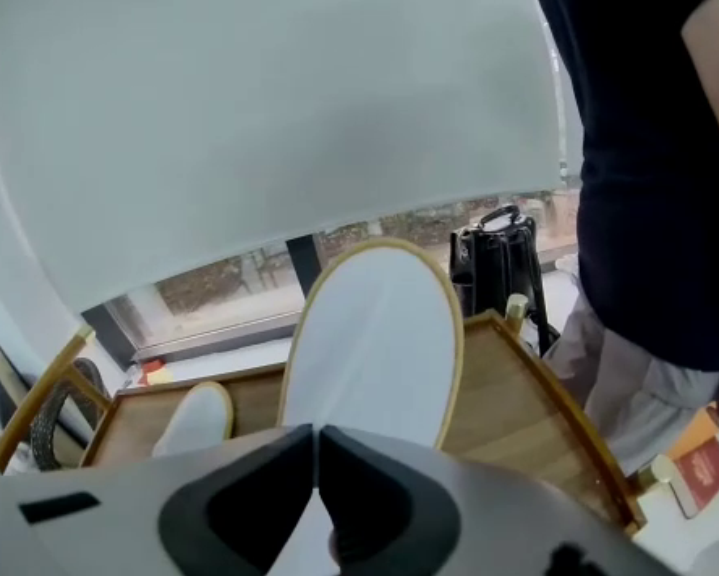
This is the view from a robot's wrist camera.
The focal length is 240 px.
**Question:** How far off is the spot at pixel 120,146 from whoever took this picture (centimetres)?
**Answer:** 39.0 cm, roughly.

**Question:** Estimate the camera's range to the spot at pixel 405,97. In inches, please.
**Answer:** Depth: 19.7 in.

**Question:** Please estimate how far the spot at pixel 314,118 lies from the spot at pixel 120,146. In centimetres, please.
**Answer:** I'd say 49.4 cm.

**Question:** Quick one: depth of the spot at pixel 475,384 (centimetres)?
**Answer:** 26.2 cm, roughly.

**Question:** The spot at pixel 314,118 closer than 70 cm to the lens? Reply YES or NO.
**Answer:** YES.

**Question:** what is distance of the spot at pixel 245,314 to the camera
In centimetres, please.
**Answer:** About 94.2 cm.

